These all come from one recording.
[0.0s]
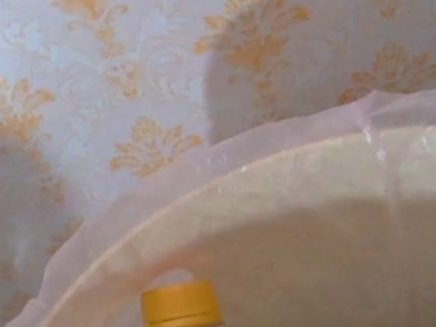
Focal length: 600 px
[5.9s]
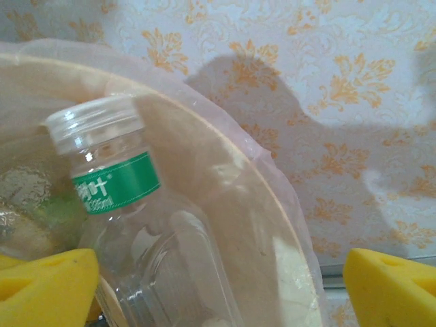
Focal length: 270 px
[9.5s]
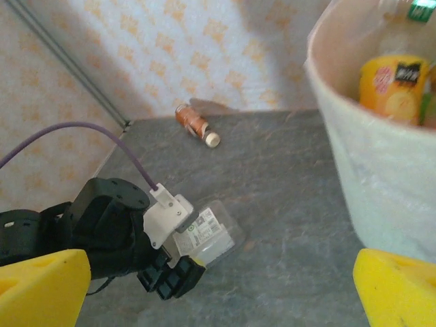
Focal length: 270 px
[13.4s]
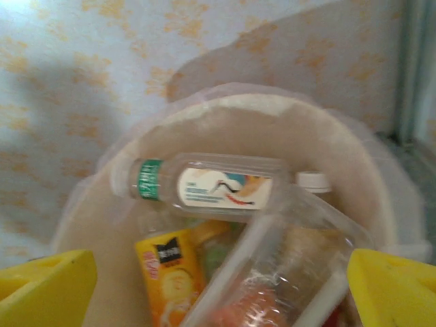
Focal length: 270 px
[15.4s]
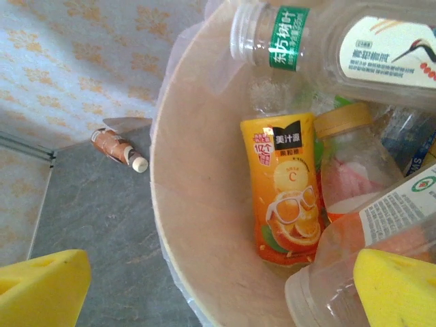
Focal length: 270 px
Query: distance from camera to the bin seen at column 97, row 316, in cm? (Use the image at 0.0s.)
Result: 21.0 centimeters
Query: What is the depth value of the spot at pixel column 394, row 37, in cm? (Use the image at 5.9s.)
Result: 19.8 centimeters
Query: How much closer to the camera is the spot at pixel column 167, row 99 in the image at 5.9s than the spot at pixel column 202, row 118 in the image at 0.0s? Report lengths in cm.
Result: 21.2 centimeters
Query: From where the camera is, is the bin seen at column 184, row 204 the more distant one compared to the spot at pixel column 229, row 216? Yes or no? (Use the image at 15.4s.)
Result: no
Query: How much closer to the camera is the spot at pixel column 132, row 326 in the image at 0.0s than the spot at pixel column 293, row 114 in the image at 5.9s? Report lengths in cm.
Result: 5.3 centimeters
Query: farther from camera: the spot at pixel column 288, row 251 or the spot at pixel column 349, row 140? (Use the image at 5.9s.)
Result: the spot at pixel column 349, row 140
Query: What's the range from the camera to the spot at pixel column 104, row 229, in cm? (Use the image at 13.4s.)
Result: 27.6 centimeters
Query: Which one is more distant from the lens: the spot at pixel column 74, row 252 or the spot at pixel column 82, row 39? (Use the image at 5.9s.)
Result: the spot at pixel column 82, row 39
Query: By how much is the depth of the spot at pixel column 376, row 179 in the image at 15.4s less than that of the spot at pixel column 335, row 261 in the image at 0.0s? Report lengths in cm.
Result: 8.4 centimeters
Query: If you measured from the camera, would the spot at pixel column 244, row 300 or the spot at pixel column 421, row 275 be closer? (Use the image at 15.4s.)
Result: the spot at pixel column 421, row 275
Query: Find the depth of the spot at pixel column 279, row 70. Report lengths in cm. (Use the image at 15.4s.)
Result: 19.1 centimeters
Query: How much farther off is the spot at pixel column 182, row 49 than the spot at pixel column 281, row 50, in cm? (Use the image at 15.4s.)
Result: 4.0 centimeters
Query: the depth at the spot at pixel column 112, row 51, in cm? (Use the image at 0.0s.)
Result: 32.4 centimeters
